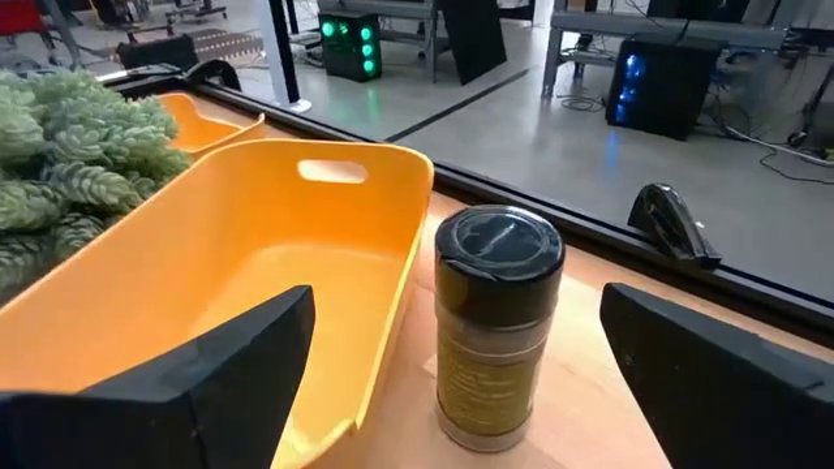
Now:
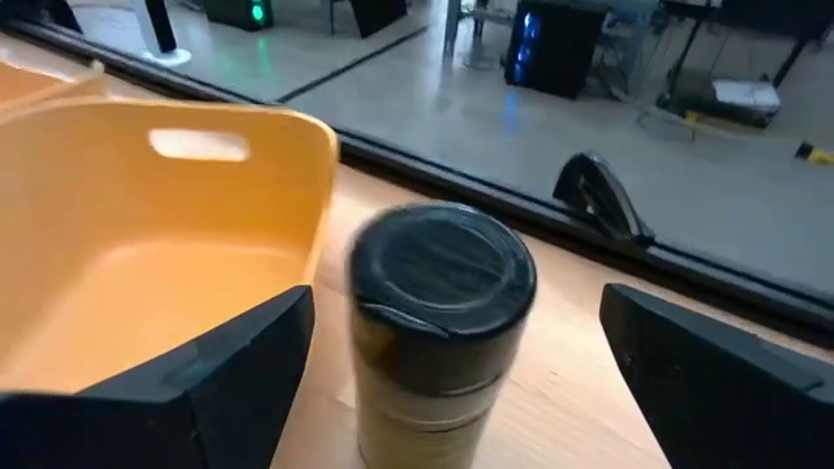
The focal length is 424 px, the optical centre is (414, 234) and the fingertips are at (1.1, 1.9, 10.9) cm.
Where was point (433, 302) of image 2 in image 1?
[489, 260]
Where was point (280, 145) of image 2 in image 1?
[389, 172]
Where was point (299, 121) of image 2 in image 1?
[404, 153]
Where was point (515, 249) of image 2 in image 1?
[551, 234]
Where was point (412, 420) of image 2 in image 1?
[475, 352]
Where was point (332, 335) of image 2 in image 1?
[423, 320]
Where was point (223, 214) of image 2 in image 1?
[342, 224]
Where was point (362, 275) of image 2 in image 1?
[445, 243]
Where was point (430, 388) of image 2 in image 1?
[487, 324]
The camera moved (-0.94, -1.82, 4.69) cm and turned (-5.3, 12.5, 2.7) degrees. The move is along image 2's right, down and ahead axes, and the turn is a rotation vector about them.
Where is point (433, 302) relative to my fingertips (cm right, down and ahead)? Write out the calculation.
Same point in image 1: (489, 260)
Lens distortion: small
Without the rotation = (489, 260) rotated by (5.3, -12.5, -2.7) degrees = (396, 219)
Parallax in y = 219 - 302 = -83 px
Pixels from centre = 219 - 234 = -15 px
Depth = (focal length * move down - pixels from centre * move ahead) / parallax = (424 * (-1.82) - (-15) * 4.69) / (-83) = (-771.68 - (-70.35)) / (-83) = -701.33 / (-83) = 8.4 cm
Right of the camera = (x - centre x) * depth / focal length = (433 - 414) * 8.4 / 424 = 0.4 cm
Down from the camera = (y - centre y) * depth / focal length = (302 - 234) * 8.4 / 424 = 1.3 cm
Offset = (right, down, depth) - fingertips = (0.4, 1.3, 8.4) - (1.1, 1.9, 10.9) = (-0.7, -0.6, -2.5) cm
Between the fingers? maybe
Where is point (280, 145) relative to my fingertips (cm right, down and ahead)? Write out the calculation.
Same point in image 1: (389, 172)
Lens distortion: small
Without the rotation = (389, 172) rotated by (5.3, -12.5, -2.7) degrees = (288, 131)
Parallax in y = 131 - 145 = -14 px
Pixels from centre = 131 - 234 = -103 px
Depth = (focal length * move down - pixels from centre * move ahead) / parallax = (424 * (-1.82) - (-103) * 4.69) / (-14) = (-771.68 - (-483.07)) / (-14) = -288.61 / (-14) = 20.6 cm
Right of the camera = (x - centre x) * depth / focal length = (280 - 414) * 20.6 / 424 = -6.5 cm
Down from the camera = (y - centre y) * depth / focal length = (145 - 234) * 20.6 / 424 = -4.3 cm
Offset = (right, down, depth) - fingertips = (-6.5, -4.3, 20.6) - (1.1, 1.9, 10.9) = (-7.6, -6.2, 9.7) cm
Between the fingers? no
